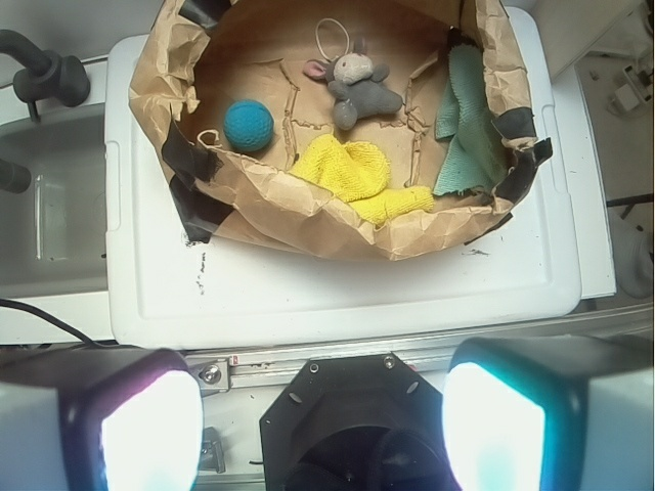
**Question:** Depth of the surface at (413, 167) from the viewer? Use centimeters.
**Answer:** 27.8 centimeters

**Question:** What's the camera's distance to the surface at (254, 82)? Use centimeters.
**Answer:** 28.4 centimeters

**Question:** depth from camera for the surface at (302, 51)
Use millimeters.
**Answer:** 285 millimeters

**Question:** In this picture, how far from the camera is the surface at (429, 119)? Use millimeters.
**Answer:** 279 millimeters

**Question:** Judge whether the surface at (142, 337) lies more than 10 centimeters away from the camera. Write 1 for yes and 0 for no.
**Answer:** 1

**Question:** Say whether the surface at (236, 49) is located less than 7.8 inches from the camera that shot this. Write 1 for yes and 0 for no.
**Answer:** 0

